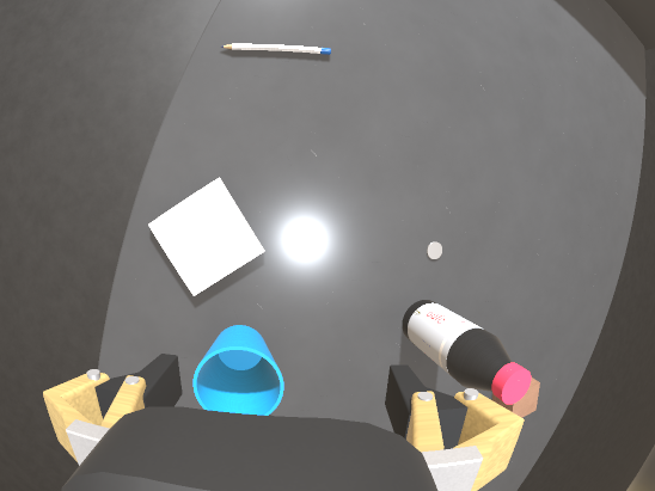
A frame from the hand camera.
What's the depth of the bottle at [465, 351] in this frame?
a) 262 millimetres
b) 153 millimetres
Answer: a
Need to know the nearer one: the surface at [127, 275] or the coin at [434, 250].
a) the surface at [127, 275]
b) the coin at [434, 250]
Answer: a
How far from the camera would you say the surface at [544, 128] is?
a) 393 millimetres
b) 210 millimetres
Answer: a
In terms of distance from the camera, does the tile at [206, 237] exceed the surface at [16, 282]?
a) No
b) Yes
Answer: a
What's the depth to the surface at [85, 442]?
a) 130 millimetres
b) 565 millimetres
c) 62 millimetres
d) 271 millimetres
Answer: c
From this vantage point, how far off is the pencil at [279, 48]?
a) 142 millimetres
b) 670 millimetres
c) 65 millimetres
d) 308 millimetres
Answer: d
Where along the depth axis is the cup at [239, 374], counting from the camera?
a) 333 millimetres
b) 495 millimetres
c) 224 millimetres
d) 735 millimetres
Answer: a
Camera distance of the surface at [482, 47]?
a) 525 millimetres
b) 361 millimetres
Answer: b
